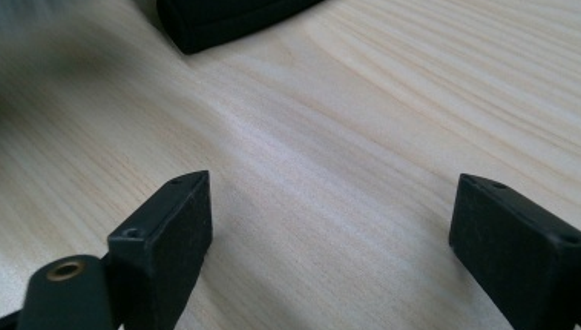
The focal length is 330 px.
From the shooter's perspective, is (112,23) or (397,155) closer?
(397,155)

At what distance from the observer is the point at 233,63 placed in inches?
5.67

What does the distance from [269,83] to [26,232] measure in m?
0.099

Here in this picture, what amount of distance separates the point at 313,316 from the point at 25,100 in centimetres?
13.9

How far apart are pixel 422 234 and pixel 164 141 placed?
96 millimetres

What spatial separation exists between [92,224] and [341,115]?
95 mm

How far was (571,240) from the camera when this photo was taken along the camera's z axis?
6.0cm

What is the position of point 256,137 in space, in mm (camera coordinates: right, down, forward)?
(-13, -10, 125)

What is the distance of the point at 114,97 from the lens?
136 mm

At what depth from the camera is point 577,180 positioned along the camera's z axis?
0.114 metres

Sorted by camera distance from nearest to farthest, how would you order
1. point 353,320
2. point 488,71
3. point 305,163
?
point 353,320 → point 305,163 → point 488,71

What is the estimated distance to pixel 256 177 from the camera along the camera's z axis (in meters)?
0.118

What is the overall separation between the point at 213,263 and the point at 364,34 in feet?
0.385

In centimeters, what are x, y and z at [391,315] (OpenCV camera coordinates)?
(2.9, 4.4, 9.5)

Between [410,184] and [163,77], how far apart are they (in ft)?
0.353

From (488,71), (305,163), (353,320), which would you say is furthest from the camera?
(488,71)

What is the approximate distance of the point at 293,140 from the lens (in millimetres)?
125

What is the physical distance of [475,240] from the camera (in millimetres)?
80

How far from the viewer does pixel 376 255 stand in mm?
104

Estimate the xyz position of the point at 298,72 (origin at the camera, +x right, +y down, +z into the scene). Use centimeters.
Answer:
(0.3, -3.9, 14.1)

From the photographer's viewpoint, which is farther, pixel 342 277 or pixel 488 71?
pixel 488 71

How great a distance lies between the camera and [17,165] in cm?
12.1

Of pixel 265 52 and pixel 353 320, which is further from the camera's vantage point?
pixel 265 52
